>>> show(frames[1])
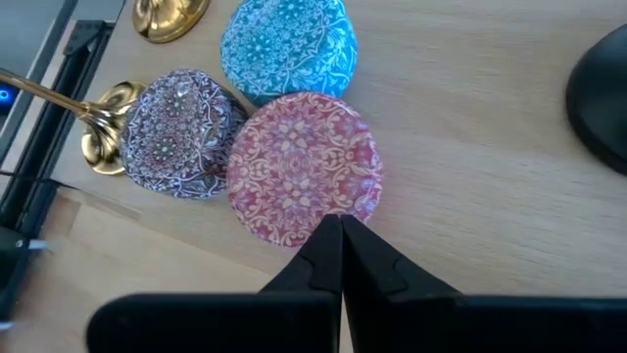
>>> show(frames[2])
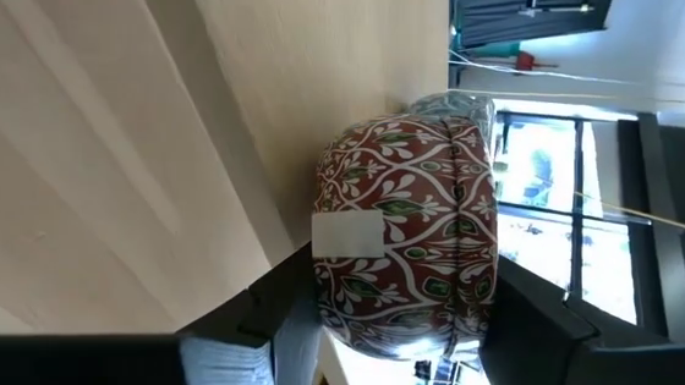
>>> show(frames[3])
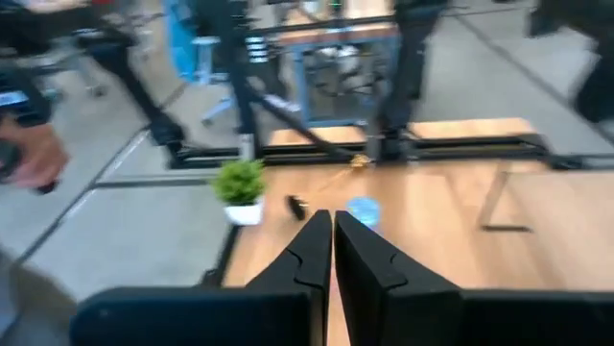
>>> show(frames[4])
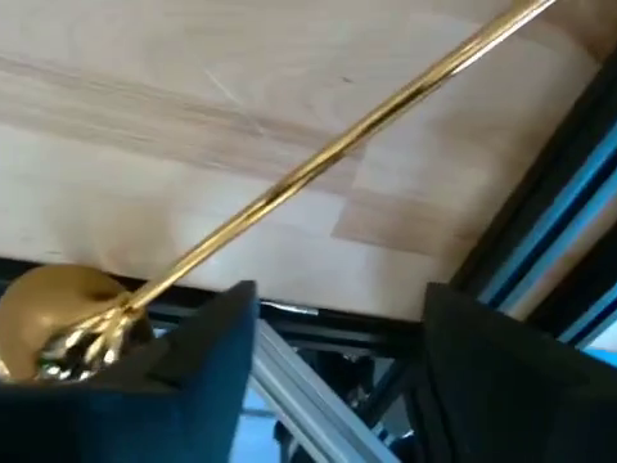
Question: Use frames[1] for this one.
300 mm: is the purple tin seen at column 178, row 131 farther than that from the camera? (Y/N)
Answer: N.

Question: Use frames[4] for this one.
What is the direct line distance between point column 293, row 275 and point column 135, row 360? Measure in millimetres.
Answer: 130 mm.

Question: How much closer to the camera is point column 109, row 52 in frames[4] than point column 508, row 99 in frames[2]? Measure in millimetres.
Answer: 4189 mm.

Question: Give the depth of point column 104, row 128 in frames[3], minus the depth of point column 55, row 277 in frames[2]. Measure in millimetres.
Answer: 2894 mm.

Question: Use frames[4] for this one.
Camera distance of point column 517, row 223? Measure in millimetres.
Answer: 163 mm.

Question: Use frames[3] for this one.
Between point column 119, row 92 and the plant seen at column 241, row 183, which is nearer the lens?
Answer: The plant seen at column 241, row 183.

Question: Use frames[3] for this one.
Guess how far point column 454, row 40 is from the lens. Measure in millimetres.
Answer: 3871 mm.

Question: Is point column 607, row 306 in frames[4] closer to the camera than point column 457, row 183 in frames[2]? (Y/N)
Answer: N.

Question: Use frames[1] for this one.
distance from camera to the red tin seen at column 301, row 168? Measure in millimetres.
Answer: 118 mm.

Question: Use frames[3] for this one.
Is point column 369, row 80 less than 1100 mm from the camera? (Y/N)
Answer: N.

